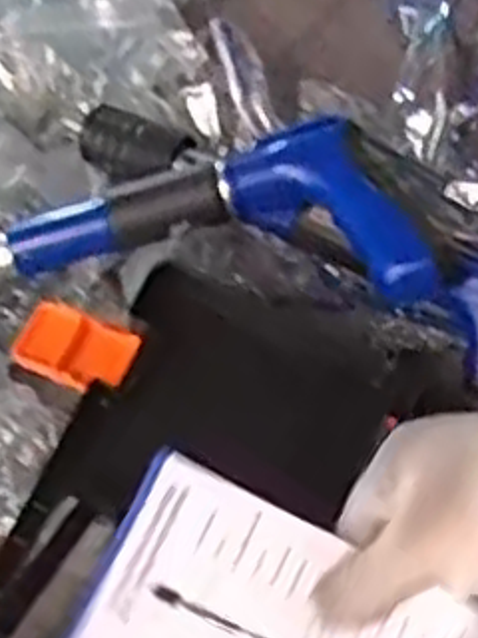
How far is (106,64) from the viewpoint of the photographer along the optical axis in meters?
0.744

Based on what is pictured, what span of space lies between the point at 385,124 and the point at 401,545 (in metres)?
0.357

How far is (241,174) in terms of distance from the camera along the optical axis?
2.048 ft

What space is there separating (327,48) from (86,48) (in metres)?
0.159

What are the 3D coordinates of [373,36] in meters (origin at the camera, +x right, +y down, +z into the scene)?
(0.091, -0.187, 0.800)

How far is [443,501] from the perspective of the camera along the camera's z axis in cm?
38.8

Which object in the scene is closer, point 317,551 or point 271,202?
point 317,551

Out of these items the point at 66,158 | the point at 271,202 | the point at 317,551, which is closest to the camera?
the point at 317,551

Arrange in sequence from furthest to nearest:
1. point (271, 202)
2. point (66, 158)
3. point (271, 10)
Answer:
point (271, 10), point (66, 158), point (271, 202)

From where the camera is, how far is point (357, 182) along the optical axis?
60.4cm

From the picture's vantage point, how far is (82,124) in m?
0.704

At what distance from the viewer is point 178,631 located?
1.344ft

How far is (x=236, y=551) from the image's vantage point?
414 millimetres

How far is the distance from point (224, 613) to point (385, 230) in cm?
25.3

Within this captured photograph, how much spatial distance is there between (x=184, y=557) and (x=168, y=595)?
1.5 cm

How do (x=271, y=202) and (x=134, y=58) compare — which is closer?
(x=271, y=202)

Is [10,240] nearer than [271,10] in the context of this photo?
Yes

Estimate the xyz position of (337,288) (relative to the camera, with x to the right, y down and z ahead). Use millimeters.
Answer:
(54, -16, 639)

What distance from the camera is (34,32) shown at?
29.12 inches

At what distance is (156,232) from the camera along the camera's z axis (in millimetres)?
633

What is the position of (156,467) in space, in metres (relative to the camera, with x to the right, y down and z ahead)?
(-0.029, 0.053, 0.413)

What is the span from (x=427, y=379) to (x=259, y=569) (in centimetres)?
28.8

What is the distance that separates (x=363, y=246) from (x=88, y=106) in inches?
8.07
